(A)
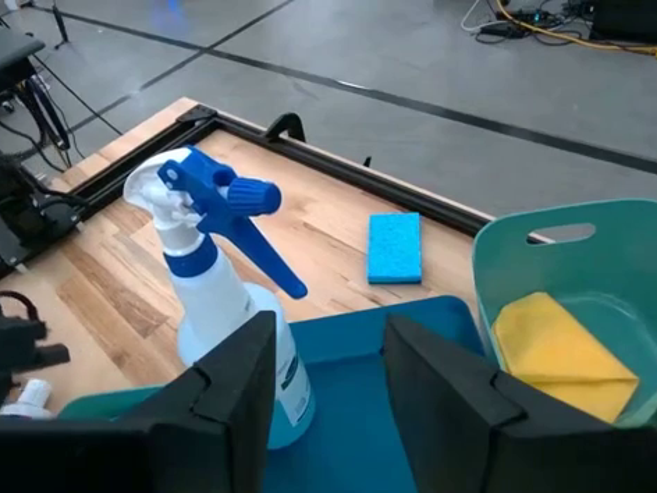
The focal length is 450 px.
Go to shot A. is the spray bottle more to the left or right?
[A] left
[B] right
[A] left
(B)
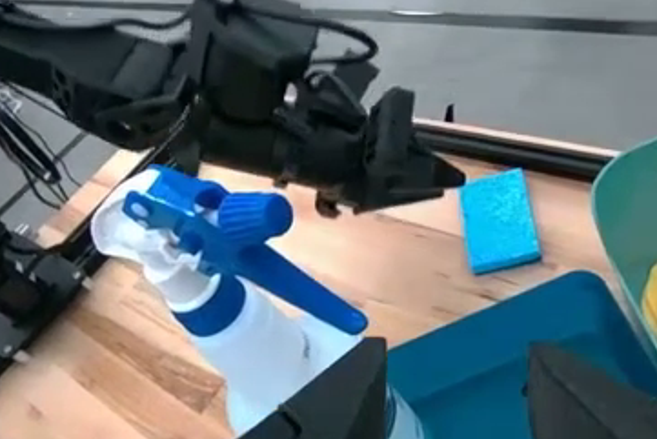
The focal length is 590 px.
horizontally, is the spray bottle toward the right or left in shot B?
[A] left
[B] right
[A] left
